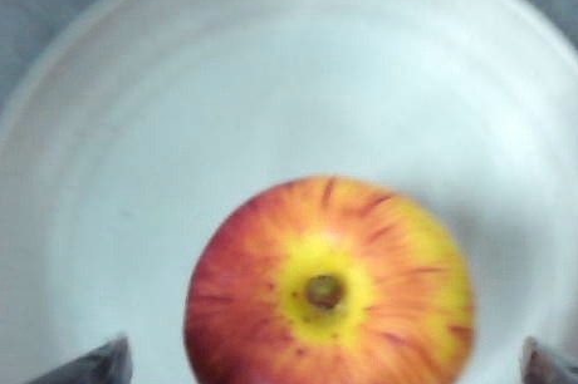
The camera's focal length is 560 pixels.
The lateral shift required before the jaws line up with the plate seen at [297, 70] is 0.5 inches to the left.
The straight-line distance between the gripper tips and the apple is 0.7 inches.
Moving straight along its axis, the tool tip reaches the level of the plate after 3.8 inches.
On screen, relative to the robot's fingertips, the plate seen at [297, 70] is higher.
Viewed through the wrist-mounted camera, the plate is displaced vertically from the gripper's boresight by 2.2 inches up.
